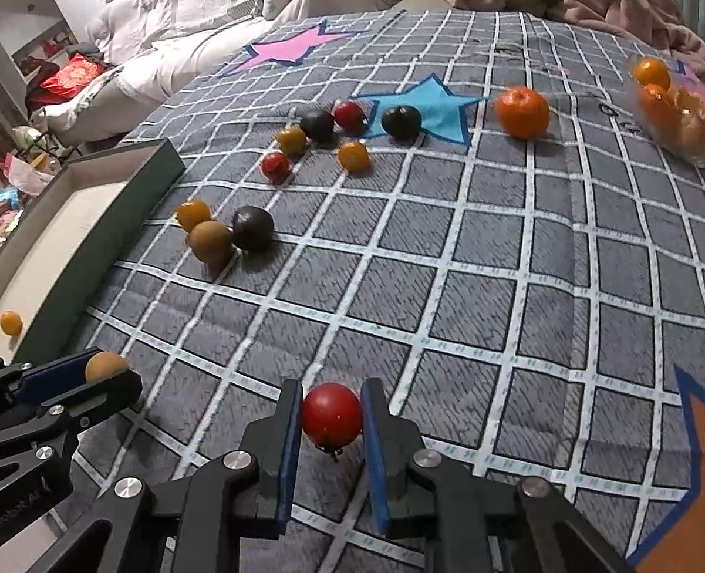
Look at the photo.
Q: In this picture, how far from the camera is the spot at pixel x=595, y=96? A rough figure will do.
A: 24 centimetres
Q: Check if the spot at pixel x=398, y=120 is closer to camera than the spot at pixel x=366, y=300.
A: No
Q: What depth would a depth sensor at the camera report for the spot at pixel x=297, y=241? A rough figure will do.
A: 20 centimetres
